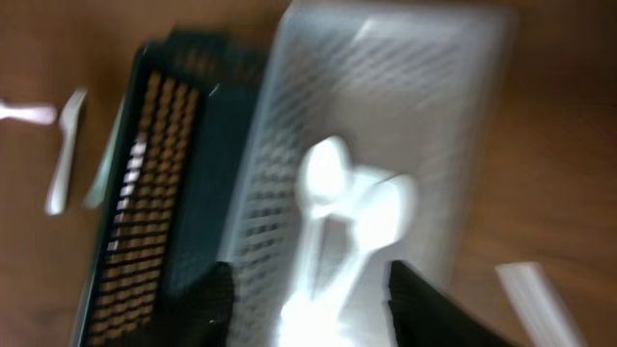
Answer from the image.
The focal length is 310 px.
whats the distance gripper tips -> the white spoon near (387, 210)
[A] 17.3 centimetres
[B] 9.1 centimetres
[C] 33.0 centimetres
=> A
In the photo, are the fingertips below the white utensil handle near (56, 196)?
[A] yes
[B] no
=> A
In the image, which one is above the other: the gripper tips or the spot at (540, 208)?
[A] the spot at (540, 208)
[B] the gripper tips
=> A
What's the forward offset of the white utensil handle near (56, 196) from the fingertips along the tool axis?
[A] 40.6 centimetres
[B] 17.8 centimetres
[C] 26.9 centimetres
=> C
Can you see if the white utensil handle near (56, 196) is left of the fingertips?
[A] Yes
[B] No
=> A
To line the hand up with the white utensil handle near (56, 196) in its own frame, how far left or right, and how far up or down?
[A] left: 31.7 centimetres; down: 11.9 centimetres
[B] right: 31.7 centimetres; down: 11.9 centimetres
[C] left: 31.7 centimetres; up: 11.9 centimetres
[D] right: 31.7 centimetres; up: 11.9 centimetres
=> A
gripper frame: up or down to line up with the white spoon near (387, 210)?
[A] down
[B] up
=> A
